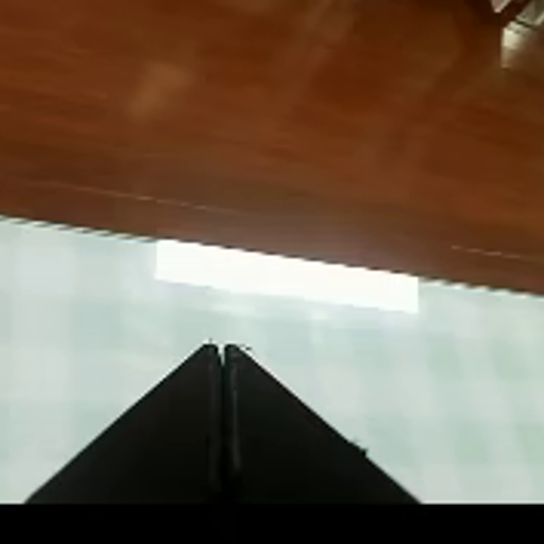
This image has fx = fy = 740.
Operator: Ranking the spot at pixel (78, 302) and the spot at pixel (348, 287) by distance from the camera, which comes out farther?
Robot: The spot at pixel (348, 287)
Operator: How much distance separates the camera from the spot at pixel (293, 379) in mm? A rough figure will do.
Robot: 553 mm
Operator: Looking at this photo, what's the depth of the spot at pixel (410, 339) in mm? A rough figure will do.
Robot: 631 mm
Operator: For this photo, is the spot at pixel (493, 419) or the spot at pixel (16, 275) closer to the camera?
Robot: The spot at pixel (16, 275)
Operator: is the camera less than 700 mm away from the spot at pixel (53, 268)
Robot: Yes
